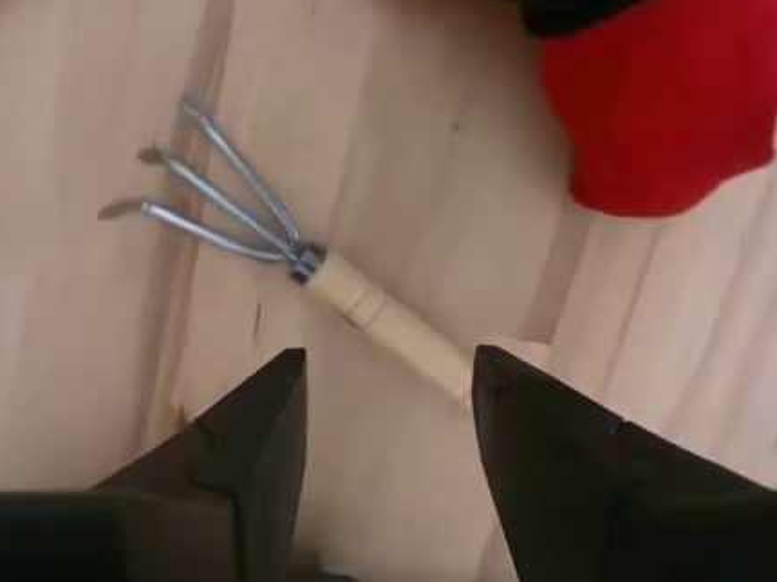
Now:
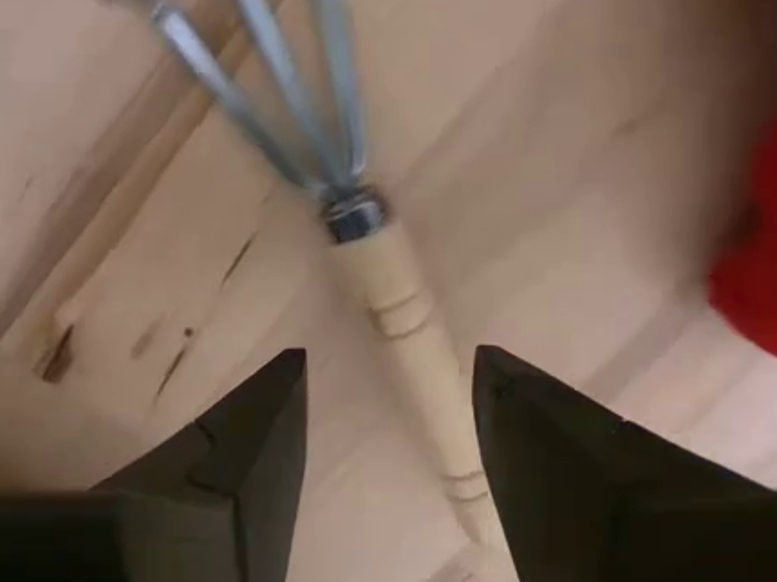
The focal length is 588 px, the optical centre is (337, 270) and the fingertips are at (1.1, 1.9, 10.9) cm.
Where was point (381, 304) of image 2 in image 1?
[347, 308]
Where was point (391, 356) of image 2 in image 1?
[370, 337]
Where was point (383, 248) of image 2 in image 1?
[331, 274]
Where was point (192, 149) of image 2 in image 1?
[199, 270]
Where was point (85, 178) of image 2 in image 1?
[150, 313]
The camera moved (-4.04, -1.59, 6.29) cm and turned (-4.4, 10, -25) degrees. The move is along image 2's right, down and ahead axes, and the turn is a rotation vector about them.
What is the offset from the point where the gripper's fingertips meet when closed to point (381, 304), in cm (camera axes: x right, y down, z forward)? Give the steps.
In image 1: (347, 308)
Lens distortion: small
Without the rotation = (347, 308) rotated by (4.4, -10, 25) degrees = (239, 243)
Parallax in x = 239 - 381 = -142 px
Pixels from centre = 239 - 337 = -98 px
Depth = (focal length · move right - pixels from centre · move ahead) / parallax = (588 · (-4.04) - (-98) · 6.29) / (-142) = (-2375.52 - (-616.42)) / (-142) = -1759.1 / (-142) = 12.4 cm
Right of the camera = (x - centre x) · depth / focal length = (381 - 337) · 12.4 / 588 = 0.9 cm
Down from the camera = (y - centre y) · depth / focal length = (304 - 270) · 12.4 / 588 = 0.7 cm
Offset = (right, down, depth) - fingertips = (0.9, 0.7, 12.4) - (1.1, 1.9, 10.9) = (-0.2, -1.2, 1.5) cm
Would closing now pinch that exact spot? no
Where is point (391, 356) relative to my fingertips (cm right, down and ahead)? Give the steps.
In image 1: (370, 337)
Lens distortion: small
Without the rotation = (370, 337) rotated by (4.4, -10, 25) degrees = (248, 279)
Parallax in x = 248 - 391 = -143 px
Pixels from centre = 248 - 337 = -89 px
Depth = (focal length · move right - pixels from centre · move ahead) / parallax = (588 · (-4.04) - (-89) · 6.29) / (-143) = (-2375.52 - (-559.81)) / (-143) = -1815.71 / (-143) = 12.7 cm
Right of the camera = (x - centre x) · depth / focal length = (391 - 337) · 12.7 / 588 = 1.2 cm
Down from the camera = (y - centre y) · depth / focal length = (356 - 270) · 12.7 / 588 = 1.9 cm
Offset = (right, down, depth) - fingertips = (1.2, 1.9, 12.7) - (1.1, 1.9, 10.9) = (0.1, 0.0, 1.8) cm
Would closing now pinch that exact spot? no
